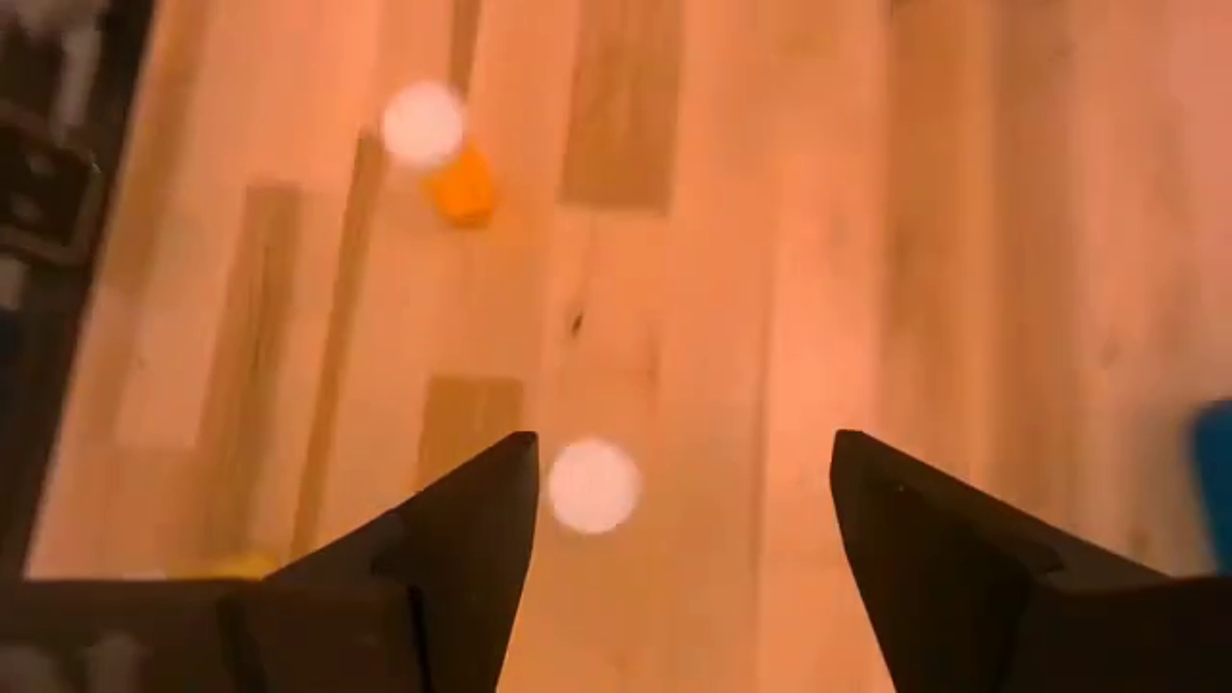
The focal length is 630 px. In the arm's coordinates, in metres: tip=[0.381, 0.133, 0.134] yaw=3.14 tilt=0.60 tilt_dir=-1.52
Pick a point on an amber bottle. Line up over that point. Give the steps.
Amber bottle: at (462, 189)
Going straight down, the gripper lands at: (666, 479)
Error right in the picture ≈ -0.075 m
Error up in the picture ≈ 0.104 m
Picture right, in the arm's axes = (cos(yaw), sin(yaw)) = (cos(3.14), sin(3.14)) = (-1.000, 0.002)
Picture up, in the arm's axes = (-sin(yaw), cos(yaw)) = (-0.002, -1.000)
Move = error right * picture right + error up * picture up = -0.075 * (-1.000, 0.002) + 0.104 * (-0.002, -1.000) = (0.075, -0.104) m
Goal = tip + move = (0.381, 0.133) + (0.075, -0.104) = (0.456, 0.029) m
Distance to move = sqrt(0.075^2 + (-0.104)^2) = 0.128 m
Lined up before the move (within 0.02 m)? 0.128 >= 0.02, so no
